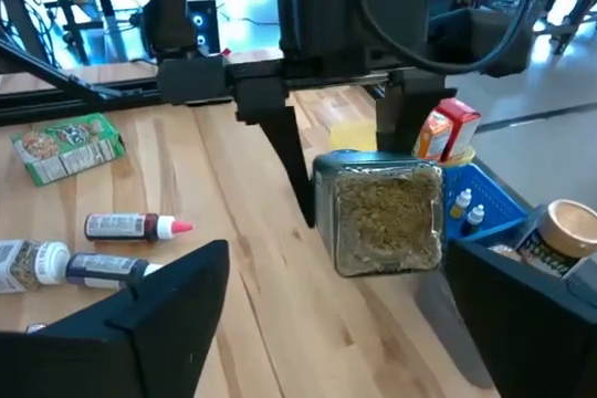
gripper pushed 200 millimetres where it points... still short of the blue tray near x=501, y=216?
Yes
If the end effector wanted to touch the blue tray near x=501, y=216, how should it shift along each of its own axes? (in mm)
right by 236, then down by 134, then forward by 339
